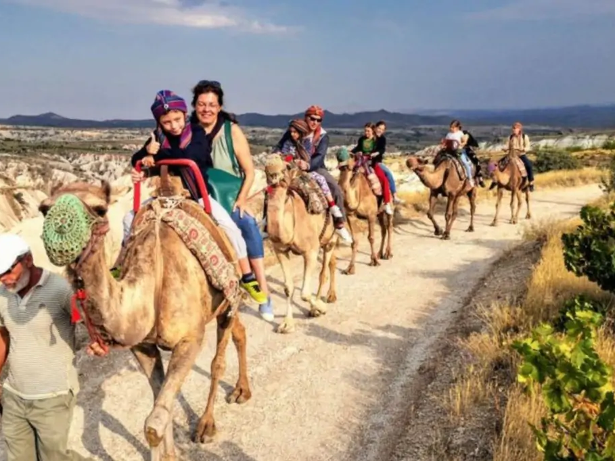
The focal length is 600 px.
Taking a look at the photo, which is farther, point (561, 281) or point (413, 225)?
point (413, 225)

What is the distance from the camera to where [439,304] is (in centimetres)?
977

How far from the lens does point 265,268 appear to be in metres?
12.3

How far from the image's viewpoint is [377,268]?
1248cm

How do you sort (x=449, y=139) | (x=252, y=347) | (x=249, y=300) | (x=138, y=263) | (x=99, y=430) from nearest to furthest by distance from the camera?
(x=138, y=263) → (x=99, y=430) → (x=252, y=347) → (x=249, y=300) → (x=449, y=139)

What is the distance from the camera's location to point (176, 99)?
497 cm

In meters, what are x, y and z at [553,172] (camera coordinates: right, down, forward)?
(13.43, -3.20, 33.07)

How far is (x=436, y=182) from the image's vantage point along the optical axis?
53.1 feet

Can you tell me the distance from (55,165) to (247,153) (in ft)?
161

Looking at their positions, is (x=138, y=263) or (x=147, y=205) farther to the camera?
(x=147, y=205)

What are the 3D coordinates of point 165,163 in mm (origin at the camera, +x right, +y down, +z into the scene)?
(-1166, -547, 4930)

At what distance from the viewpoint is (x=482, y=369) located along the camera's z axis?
6.12 metres

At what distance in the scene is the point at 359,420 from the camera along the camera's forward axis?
604 centimetres

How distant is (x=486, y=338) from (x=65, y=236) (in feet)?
16.9

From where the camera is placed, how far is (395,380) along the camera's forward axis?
6897mm

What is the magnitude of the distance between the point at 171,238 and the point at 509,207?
19.4m

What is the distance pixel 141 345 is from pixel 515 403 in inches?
119

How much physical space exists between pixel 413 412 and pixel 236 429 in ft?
5.72

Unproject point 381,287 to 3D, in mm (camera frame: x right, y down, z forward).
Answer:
(1332, 1033, 10896)

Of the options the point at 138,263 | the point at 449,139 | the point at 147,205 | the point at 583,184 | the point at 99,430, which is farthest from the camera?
the point at 583,184

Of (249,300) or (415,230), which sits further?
(415,230)

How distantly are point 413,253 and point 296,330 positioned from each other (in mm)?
5937

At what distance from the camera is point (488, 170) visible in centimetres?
1912
